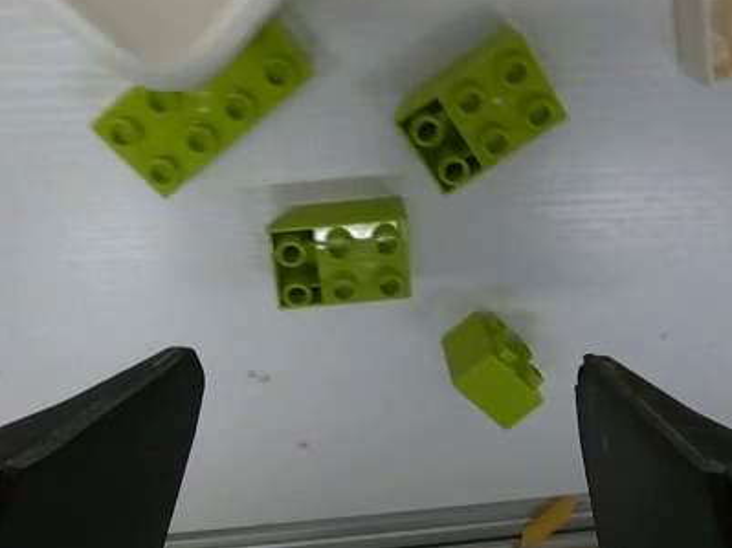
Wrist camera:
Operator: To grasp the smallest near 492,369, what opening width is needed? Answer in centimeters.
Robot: 4 centimeters
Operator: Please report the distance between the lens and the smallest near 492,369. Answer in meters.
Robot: 0.26 meters
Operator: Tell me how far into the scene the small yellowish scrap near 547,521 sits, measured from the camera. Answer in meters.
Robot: 0.35 meters
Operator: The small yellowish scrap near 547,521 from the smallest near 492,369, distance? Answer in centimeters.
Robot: 13 centimeters
